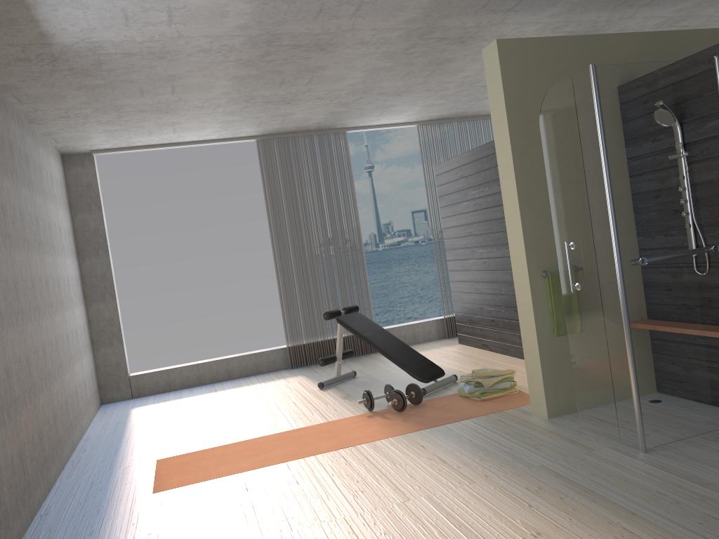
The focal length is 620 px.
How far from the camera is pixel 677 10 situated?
15.8 ft

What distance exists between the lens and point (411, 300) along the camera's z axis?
1463 inches

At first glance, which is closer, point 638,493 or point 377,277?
point 638,493

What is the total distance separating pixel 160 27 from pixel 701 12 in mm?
4144

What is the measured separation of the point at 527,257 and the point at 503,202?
43cm

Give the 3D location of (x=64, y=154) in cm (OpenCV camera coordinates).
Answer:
(-318, -125, 672)

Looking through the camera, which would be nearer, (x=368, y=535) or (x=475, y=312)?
(x=368, y=535)

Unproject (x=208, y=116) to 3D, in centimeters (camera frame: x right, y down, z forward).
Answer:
(-146, -147, 601)

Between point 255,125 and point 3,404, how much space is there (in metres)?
4.09

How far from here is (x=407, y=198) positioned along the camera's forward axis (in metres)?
36.8

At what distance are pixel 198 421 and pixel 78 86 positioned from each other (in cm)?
290

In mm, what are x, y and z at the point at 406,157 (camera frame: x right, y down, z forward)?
(2792, -6598, 36682)

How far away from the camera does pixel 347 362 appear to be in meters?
7.28

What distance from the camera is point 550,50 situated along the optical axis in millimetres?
4151

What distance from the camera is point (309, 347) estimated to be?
746 centimetres

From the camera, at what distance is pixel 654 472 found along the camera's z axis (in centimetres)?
305

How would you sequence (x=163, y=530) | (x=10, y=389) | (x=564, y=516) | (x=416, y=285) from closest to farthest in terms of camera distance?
(x=564, y=516)
(x=163, y=530)
(x=10, y=389)
(x=416, y=285)

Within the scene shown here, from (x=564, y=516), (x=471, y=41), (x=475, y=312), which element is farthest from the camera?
(x=475, y=312)

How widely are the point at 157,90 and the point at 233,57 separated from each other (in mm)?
881

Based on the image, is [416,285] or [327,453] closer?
[327,453]

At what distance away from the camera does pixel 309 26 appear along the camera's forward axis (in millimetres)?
4024

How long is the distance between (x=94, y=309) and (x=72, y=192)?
1300 millimetres

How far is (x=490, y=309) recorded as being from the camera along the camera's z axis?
6554 millimetres
